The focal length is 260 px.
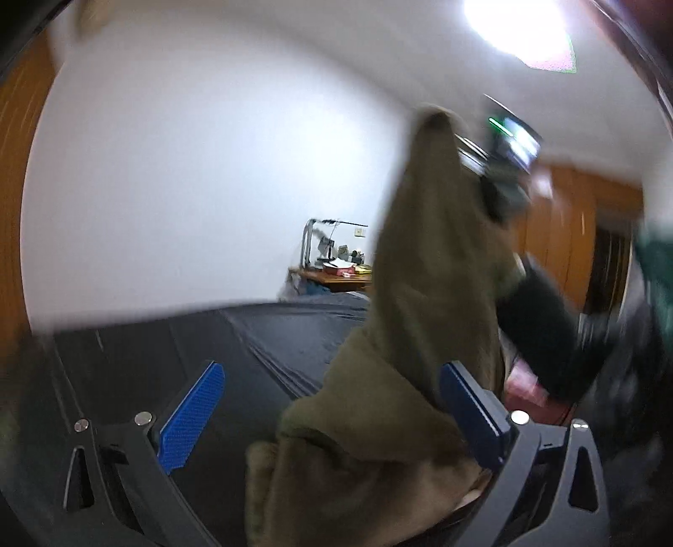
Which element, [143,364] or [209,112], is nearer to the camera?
[143,364]

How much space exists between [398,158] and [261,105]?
177.8cm

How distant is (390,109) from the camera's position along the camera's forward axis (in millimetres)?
2484

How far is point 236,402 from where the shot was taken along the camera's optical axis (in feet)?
1.204

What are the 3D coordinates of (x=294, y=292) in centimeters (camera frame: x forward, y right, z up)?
(223.7, -33.1, -5.3)

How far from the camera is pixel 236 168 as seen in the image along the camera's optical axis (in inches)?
64.99

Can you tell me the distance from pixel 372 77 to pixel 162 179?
7.820ft

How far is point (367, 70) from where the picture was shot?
2009 millimetres

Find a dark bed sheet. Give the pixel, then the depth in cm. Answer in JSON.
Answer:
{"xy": [261, 336], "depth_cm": 61.4}

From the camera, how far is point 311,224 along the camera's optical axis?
220.1 centimetres

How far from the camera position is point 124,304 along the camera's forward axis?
1.307 m

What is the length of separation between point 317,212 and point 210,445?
7.002 ft

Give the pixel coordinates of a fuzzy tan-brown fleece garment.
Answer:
(425, 303)

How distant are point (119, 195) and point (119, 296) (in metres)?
0.653

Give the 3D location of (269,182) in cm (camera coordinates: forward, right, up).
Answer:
(185.3, -48.4, 80.1)

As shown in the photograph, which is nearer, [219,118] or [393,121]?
[219,118]

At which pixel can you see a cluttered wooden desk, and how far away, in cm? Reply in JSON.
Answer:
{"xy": [332, 274], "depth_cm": 216.2}

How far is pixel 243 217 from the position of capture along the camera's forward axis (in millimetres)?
1788

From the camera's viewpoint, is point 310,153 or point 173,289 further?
point 310,153

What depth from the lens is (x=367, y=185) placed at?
8.338 ft
